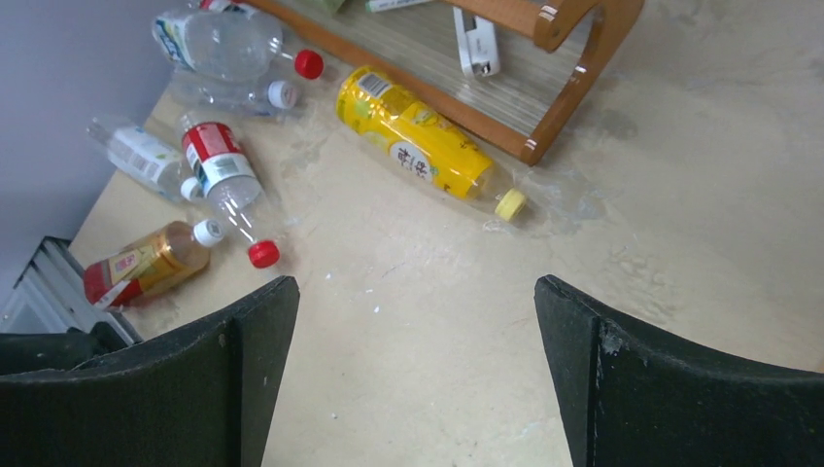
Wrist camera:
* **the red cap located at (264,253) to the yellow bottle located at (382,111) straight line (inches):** 8
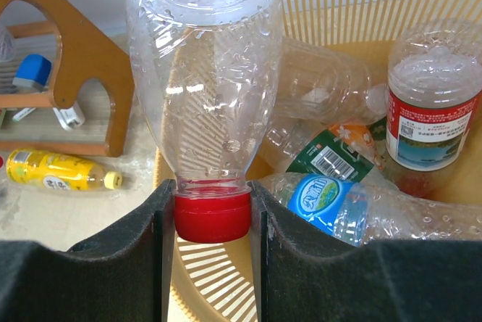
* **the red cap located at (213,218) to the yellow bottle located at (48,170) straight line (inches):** 20
